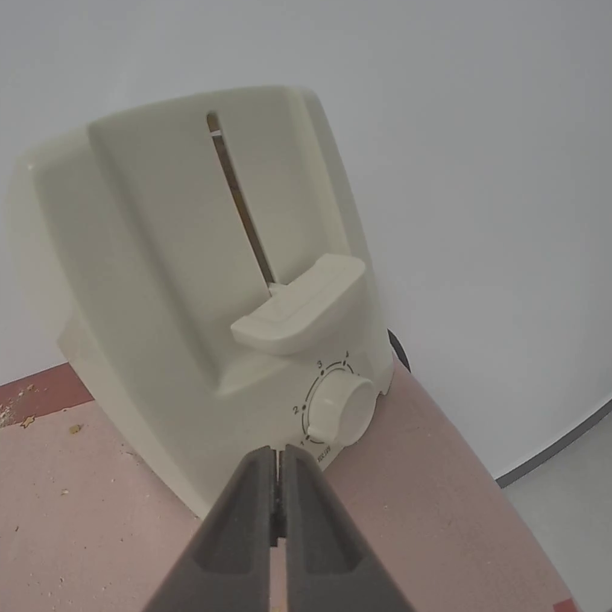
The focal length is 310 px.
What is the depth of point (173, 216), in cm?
8.0
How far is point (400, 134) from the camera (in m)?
0.286
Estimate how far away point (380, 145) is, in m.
0.287
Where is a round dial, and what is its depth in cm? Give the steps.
Location: (343, 401)
Edge pixels: (329, 444), (352, 373)
Size in pixels = √((352 − 329)² + (444 − 373)²) = 75 px
Actual size ≈ 2.9 cm
Depth = focal length × actual size ÷ size in pixels = 310 × 2.9 ÷ 75 = 12.0 cm
